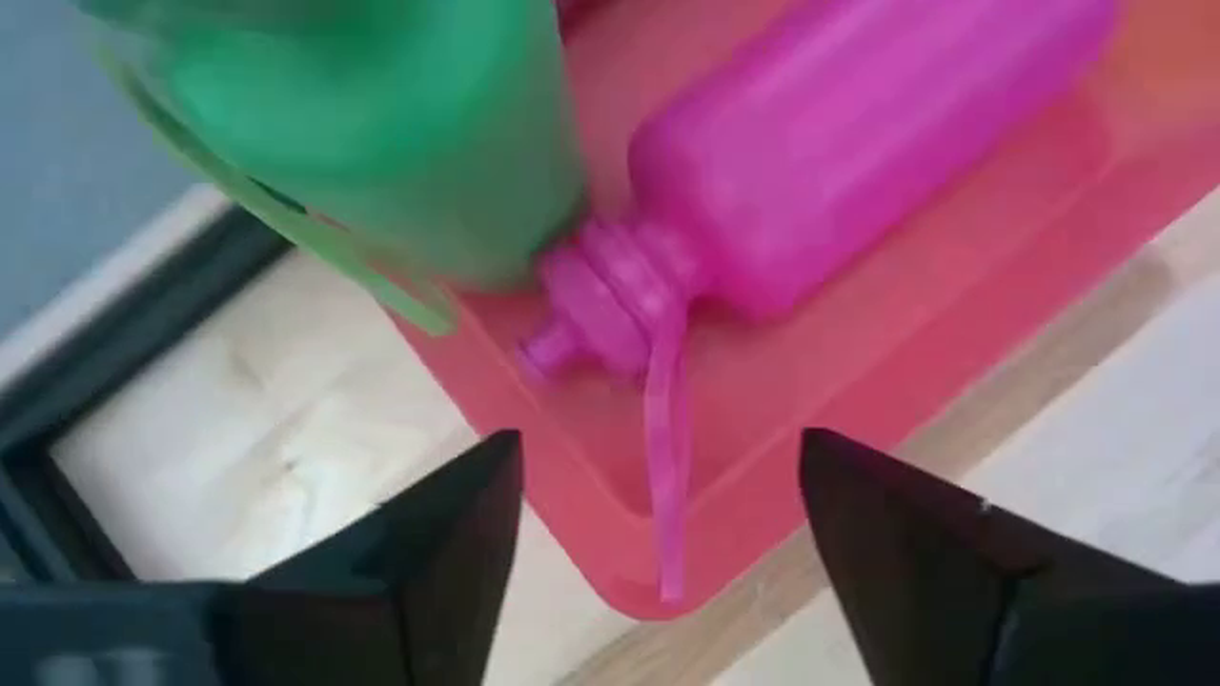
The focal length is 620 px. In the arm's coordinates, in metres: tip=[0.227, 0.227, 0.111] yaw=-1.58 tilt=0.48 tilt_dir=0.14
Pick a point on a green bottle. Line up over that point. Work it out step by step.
Green bottle: pixel (363, 115)
Going straight down, the gripper lands at: (669, 442)
Offset right in the image ≈ -0.049 m
Offset up in the image ≈ 0.056 m
Image right, in the arm's axes = (cos(yaw), sin(yaw)) = (cos(-1.58), sin(-1.58)) = (-0.009, -1.000)
Image up, in the arm's axes = (-sin(yaw), cos(yaw)) = (1.000, -0.009)
Move = offset right × image right + offset up × image up = -0.049 × (-0.009, -1.000) + 0.056 × (1.000, -0.009) = (0.056, 0.048) m
Target = tip + move = (0.227, 0.227) + (0.056, 0.048) = (0.283, 0.275) m
Length of the move = √(0.056² + 0.048²) = 0.074 m
Lined up before the move (within 0.02 m)? 0.074 ≥ 0.02, so no
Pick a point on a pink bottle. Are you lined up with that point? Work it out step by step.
Pink bottle: pixel (860, 141)
Going straight down, the gripper lands at: (669, 442)
Offset right in the image ≈ 0.055 m
Offset up in the image ≈ 0.085 m
Image right, in the arm's axes = (cos(yaw), sin(yaw)) = (cos(-1.58), sin(-1.58)) = (-0.009, -1.000)
Image up, in the arm's axes = (-sin(yaw), cos(yaw)) = (1.000, -0.009)
Move = offset right × image right + offset up × image up = 0.055 × (-0.009, -1.000) + 0.085 × (1.000, -0.009) = (0.085, -0.056) m
Target = tip + move = (0.227, 0.227) + (0.085, -0.056) = (0.312, 0.171) m
Length of the move = √(0.085² + (-0.056)²) = 0.102 m
Lined up (within 0.02 m)? 0.102 ≥ 0.02, so no
